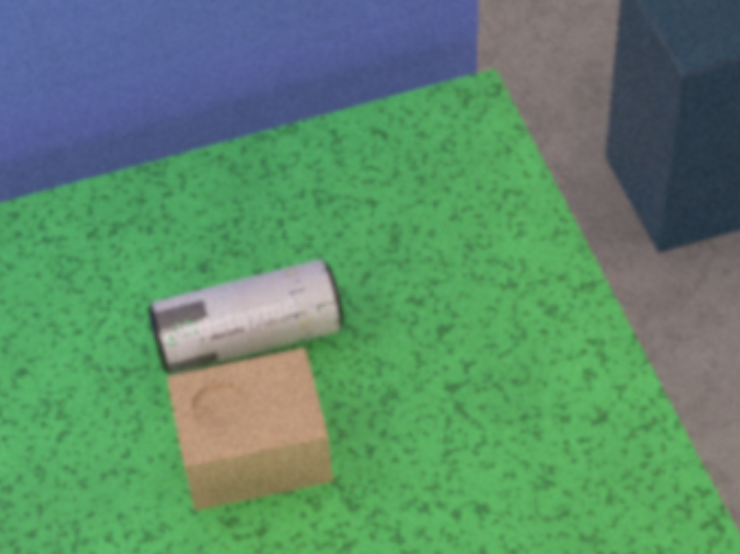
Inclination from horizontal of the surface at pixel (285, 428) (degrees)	0 deg
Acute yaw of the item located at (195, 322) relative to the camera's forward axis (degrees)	77 deg
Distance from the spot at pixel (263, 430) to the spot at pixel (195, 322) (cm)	10.8 cm
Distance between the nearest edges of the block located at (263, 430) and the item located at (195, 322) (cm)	2.9 cm
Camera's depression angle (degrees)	51 deg
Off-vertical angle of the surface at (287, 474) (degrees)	0 deg
